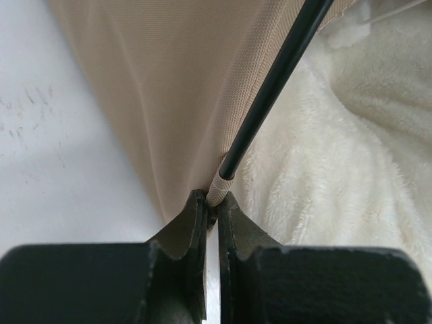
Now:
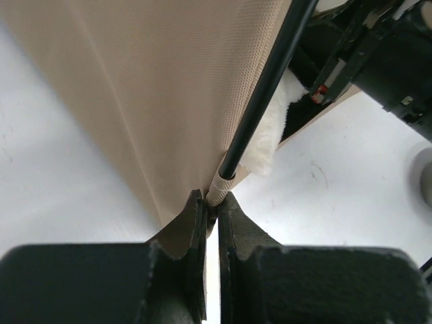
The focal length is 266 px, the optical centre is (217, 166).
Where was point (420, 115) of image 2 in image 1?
moved
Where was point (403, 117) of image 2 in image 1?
moved
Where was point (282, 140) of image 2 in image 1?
hidden
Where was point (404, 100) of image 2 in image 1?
moved
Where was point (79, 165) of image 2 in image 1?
[126, 176]
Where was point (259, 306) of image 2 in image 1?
on the gripper
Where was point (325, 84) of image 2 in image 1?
moved
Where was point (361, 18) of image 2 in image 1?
moved
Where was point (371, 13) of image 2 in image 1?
moved
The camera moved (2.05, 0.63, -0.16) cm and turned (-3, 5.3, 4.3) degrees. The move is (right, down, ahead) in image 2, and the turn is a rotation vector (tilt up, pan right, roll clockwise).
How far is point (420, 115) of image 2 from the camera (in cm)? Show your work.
In image 1: it moved, so can't triangulate
Estimated depth: about 18.8 cm
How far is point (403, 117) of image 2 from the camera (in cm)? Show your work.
In image 1: it moved, so can't triangulate
Estimated depth: about 19.7 cm
